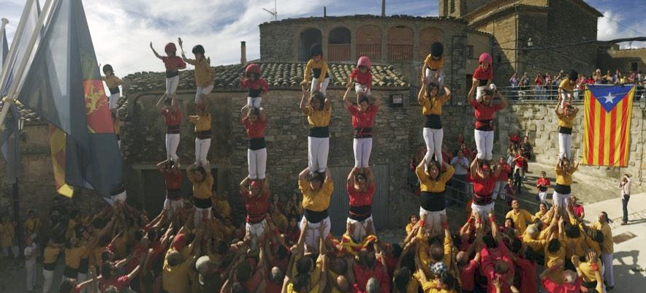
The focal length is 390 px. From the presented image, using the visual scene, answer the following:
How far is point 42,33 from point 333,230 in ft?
28.8

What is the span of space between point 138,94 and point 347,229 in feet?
25.1

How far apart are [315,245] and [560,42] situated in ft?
80.5

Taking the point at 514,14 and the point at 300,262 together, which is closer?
the point at 300,262

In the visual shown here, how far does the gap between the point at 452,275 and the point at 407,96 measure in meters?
7.14

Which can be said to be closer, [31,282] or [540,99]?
[31,282]

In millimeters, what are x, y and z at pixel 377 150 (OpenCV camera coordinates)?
(1661, 134, 11844)

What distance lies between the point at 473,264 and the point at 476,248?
41 cm

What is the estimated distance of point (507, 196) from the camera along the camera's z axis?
11.5 meters

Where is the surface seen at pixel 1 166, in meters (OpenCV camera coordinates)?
(-8.71, 0.55, 10.51)

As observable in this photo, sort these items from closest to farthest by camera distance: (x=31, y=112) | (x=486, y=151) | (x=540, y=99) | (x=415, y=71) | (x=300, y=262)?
(x=300, y=262)
(x=486, y=151)
(x=31, y=112)
(x=540, y=99)
(x=415, y=71)

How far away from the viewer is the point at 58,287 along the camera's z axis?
28.6 feet

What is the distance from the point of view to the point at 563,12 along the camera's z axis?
24.4m

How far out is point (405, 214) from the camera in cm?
1205

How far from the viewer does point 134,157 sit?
11430mm

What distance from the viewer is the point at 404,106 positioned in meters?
11.9

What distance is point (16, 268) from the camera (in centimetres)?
969

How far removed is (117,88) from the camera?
9.56m

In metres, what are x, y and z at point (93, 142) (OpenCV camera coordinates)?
(-4.11, -0.08, 6.94)

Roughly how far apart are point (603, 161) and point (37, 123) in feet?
51.0

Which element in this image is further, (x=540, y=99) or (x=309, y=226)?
(x=540, y=99)

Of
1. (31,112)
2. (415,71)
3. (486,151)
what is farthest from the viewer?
(415,71)

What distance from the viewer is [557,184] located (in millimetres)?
7891
